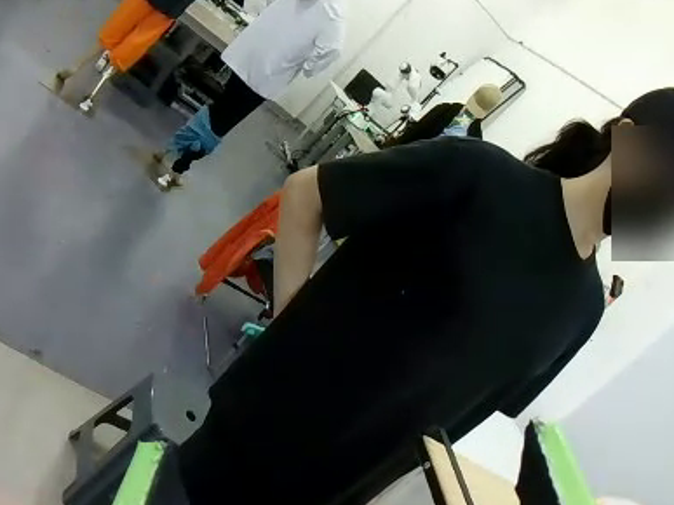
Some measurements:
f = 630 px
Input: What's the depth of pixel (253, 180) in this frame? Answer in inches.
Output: 177.5 inches
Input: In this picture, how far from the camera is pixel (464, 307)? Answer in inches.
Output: 33.2 inches
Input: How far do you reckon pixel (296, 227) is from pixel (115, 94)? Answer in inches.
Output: 133.5 inches
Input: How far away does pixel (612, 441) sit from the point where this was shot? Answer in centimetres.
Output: 224.0 centimetres
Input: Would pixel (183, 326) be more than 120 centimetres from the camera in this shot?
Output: Yes
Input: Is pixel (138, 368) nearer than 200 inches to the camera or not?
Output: Yes
